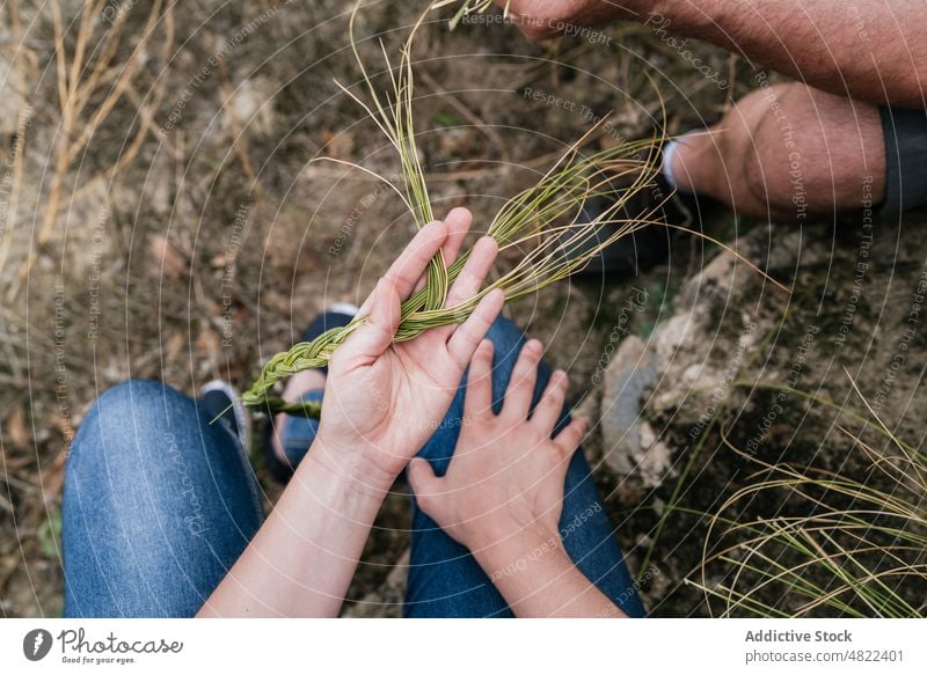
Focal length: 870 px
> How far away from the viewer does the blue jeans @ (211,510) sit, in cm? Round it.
62
